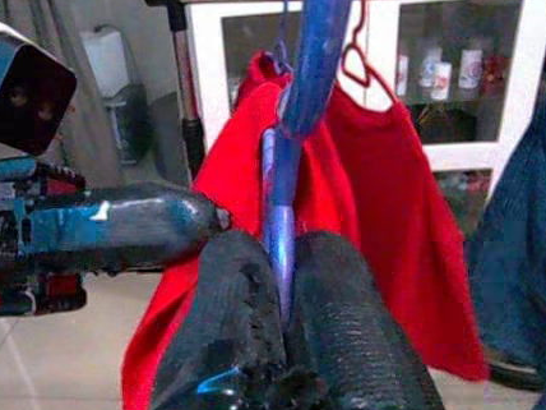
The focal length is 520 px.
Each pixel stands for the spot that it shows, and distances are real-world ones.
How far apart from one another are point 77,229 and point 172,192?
1.46 inches

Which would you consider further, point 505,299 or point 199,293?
point 505,299

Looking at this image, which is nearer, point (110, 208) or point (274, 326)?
point (274, 326)

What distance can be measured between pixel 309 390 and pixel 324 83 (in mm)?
41

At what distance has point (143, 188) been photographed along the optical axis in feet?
0.560

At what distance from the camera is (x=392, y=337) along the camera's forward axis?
0.066 meters

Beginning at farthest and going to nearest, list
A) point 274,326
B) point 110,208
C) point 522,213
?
point 522,213 → point 110,208 → point 274,326

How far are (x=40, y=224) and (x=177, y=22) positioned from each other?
545mm

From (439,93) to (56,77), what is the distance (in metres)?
1.043

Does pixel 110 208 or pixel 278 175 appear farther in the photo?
pixel 110 208

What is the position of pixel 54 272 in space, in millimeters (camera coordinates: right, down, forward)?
(-83, 25, 184)

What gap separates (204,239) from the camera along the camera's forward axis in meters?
0.166

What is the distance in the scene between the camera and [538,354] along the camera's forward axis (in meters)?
0.604

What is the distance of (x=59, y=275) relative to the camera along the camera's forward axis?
0.186 m

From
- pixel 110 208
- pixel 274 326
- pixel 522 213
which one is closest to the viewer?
pixel 274 326

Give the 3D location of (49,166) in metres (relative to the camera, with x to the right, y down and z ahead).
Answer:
(-0.087, -0.015, 0.188)

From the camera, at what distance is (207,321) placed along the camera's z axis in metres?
0.066

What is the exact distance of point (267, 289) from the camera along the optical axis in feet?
0.237

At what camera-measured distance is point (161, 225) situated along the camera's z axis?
166mm

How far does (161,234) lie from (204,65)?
92.2cm

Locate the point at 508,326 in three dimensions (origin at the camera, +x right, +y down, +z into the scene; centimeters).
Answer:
(28.2, 14.6, 62.6)

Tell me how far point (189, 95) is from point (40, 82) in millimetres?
510

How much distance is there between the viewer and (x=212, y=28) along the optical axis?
1.005 meters
